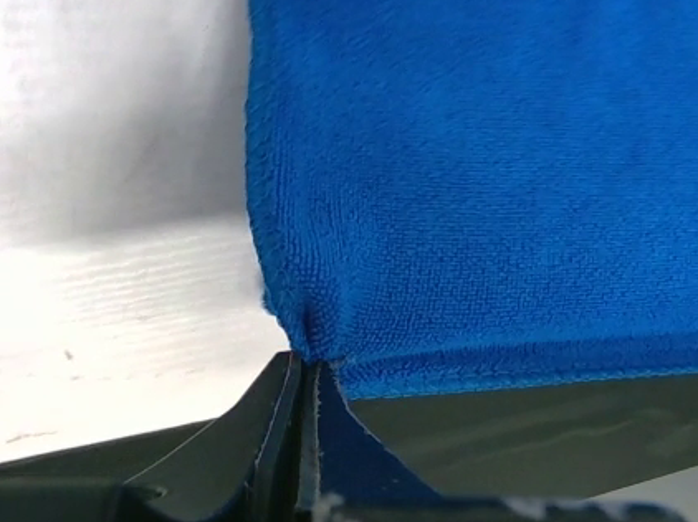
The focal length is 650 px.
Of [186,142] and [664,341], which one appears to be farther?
[664,341]

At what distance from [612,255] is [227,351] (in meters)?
0.12

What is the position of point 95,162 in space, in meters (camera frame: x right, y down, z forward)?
(-0.065, -0.025, 0.165)

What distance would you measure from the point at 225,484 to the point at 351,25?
11.9cm

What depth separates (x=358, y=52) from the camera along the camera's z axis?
0.526 feet

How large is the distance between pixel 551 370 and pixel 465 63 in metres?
0.09

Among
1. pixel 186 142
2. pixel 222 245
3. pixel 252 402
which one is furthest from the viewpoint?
pixel 222 245

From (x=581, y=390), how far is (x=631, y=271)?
127mm

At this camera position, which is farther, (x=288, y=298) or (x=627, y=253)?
(x=627, y=253)

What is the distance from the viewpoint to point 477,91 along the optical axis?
0.568 feet

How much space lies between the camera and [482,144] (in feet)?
0.58

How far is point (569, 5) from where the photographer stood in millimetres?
178

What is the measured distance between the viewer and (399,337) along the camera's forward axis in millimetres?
164

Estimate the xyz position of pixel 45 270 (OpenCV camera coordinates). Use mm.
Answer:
(-84, 3, 177)

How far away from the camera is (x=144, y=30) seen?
0.15 m

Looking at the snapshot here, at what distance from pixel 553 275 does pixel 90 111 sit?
0.13m

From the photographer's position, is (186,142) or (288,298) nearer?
(288,298)

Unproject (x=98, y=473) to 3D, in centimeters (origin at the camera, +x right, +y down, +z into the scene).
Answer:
(-9.1, 7.7, 22.8)

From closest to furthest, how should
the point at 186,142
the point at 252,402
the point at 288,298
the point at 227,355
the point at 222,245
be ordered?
the point at 252,402, the point at 288,298, the point at 186,142, the point at 222,245, the point at 227,355

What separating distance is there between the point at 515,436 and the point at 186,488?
0.26 m

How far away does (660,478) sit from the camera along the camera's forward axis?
391 mm

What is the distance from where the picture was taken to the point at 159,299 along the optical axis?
19.6 centimetres

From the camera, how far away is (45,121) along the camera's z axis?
155mm
